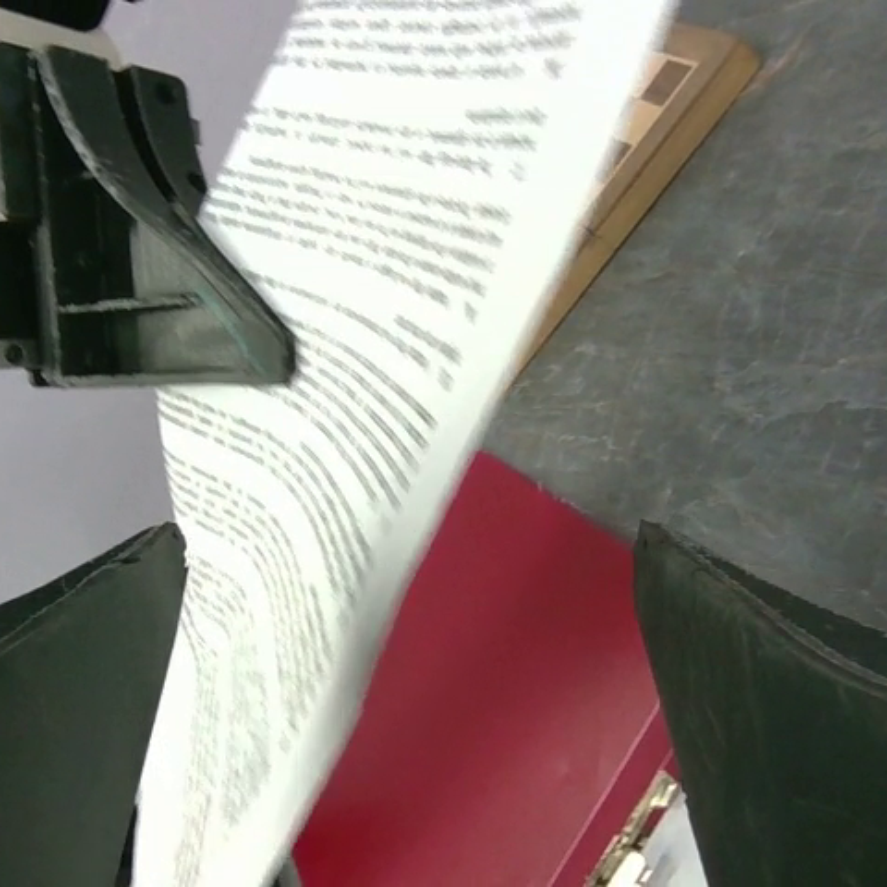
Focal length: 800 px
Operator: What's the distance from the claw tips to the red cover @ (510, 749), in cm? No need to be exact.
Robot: 34
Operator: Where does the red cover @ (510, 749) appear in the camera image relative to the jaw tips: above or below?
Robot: below
